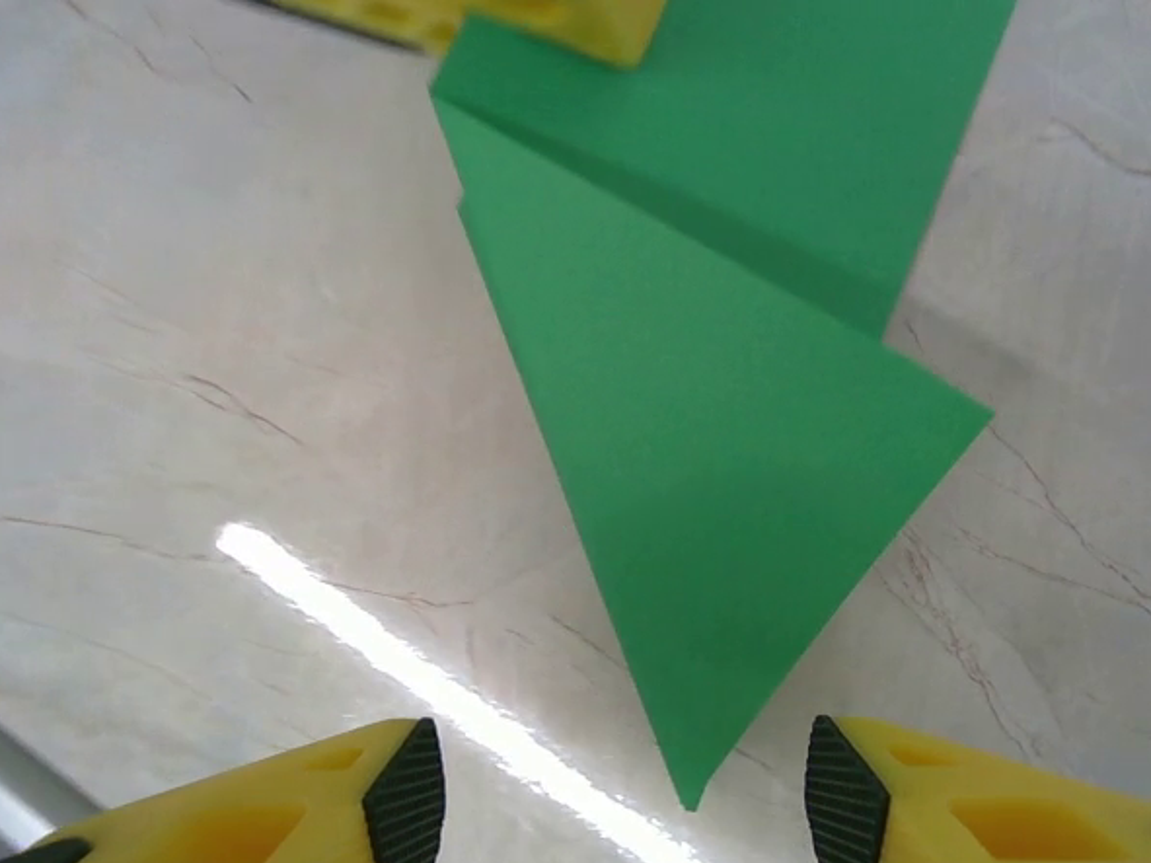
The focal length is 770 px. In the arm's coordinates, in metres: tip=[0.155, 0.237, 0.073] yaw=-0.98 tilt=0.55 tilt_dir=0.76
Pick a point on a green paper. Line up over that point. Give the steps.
Green paper: at (787, 131)
Spot straight below the gripper: (656, 666)
Error right in the image ≈ 0.029 m
Error up in the image ≈ 0.111 m
Image right, in the arm's axes = (cos(yaw), sin(yaw)) = (cos(-0.98), sin(-0.98)) = (0.557, -0.830)
Image up, in the arm's axes = (-sin(yaw), cos(yaw)) = (0.830, 0.557)
Move = error right × image right + error up × image up = 0.029 × (0.557, -0.830) + 0.111 × (0.830, 0.557) = (0.108, 0.038) m
New position = tip + move = (0.155, 0.237) + (0.108, 0.038) = (0.263, 0.275) m
Distance to move = √(0.108² + 0.038²) = 0.114 m
Lined up before the move (within 0.02 m)? 0.114 ≥ 0.02, so no
